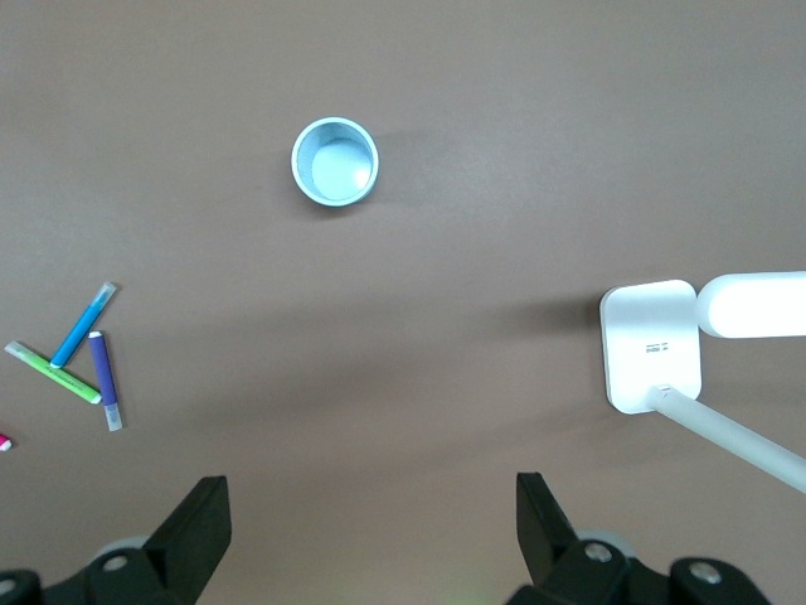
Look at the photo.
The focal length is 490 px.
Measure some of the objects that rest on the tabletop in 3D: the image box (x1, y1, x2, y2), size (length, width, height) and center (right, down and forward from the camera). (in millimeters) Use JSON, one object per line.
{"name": "light blue cup", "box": [291, 117, 379, 207], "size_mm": [90, 86, 80], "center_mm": [-76, -158, 565]}

